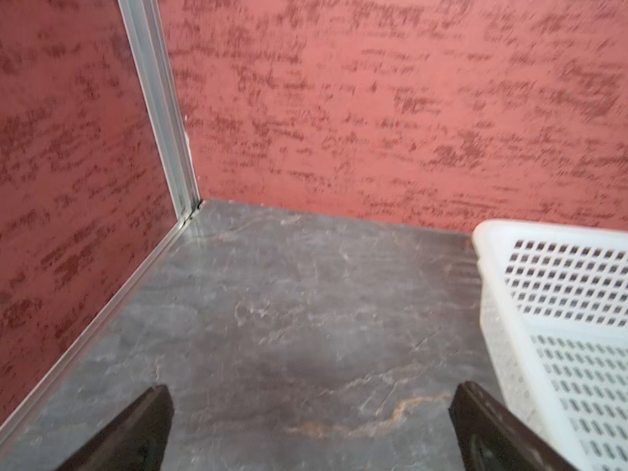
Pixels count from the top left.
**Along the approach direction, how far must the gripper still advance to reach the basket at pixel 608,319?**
The basket at pixel 608,319 is 17.5cm ahead.

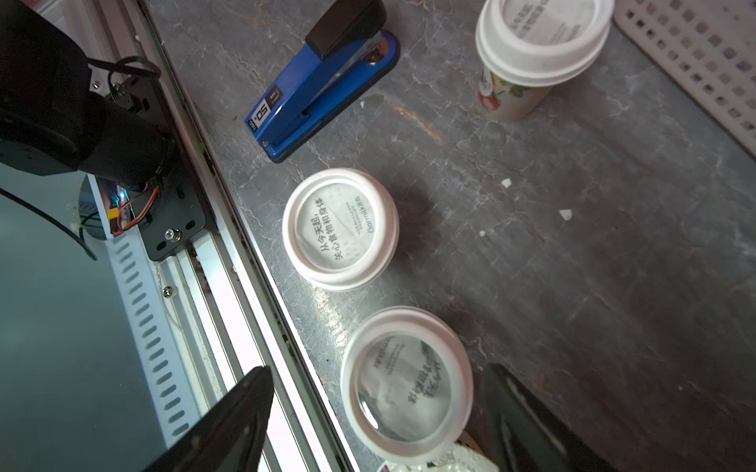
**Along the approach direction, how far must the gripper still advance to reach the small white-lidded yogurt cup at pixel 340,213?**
The small white-lidded yogurt cup at pixel 340,213 is 9.2cm ahead.

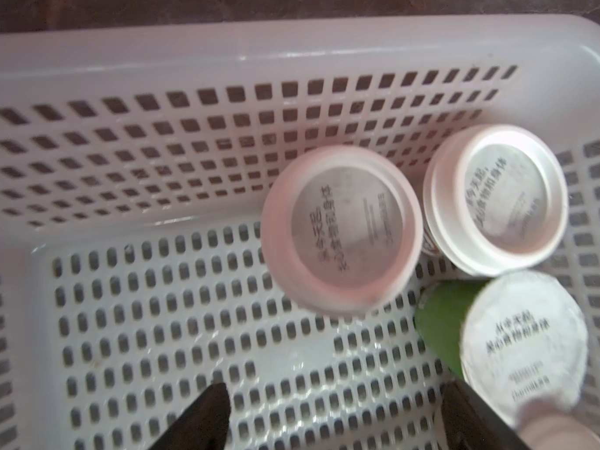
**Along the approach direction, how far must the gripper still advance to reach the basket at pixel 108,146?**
The basket at pixel 108,146 is 6.1cm ahead.

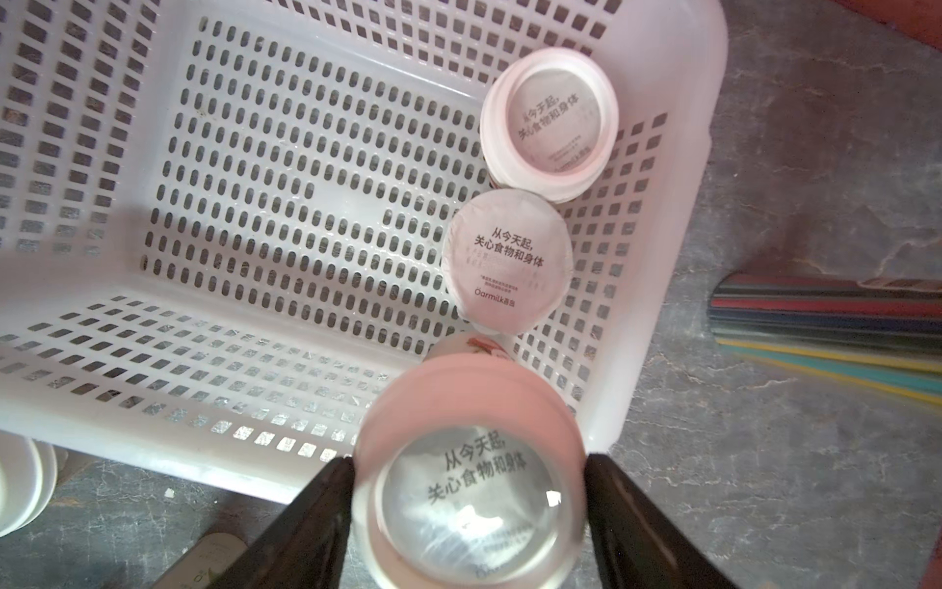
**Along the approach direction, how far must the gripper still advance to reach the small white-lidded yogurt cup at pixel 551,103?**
The small white-lidded yogurt cup at pixel 551,103 is 13.5cm ahead.

